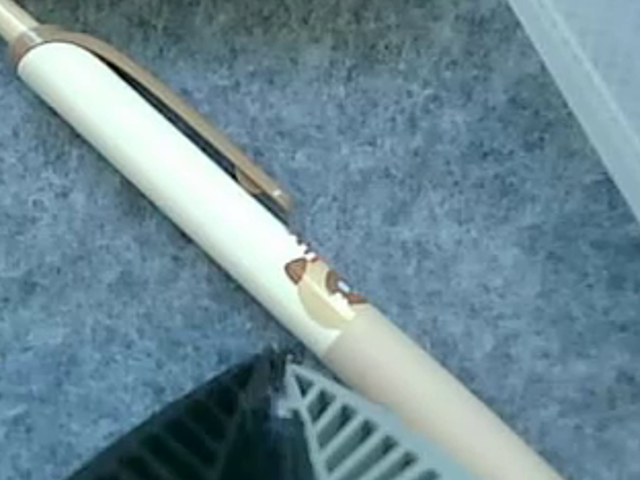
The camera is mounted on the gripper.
Q1. In this photo, does pixel (156, 169) lie less than 70 mm from the point the shot was taken from? Yes or no?
A1. No

Q2. Tell me the distance from the viewpoint to pixel (575, 380).
A2. 131 mm

Q3. Tell me: pixel (13, 48) or pixel (142, 435), which is nearer the camera?
A3. Pixel (142, 435)

Q4. If you measured straight from pixel (470, 234) to pixel (156, 169) with a ruler, what would you get?
A4. 47 mm

Q5. distance from camera to pixel (470, 234)?
A5. 135 mm

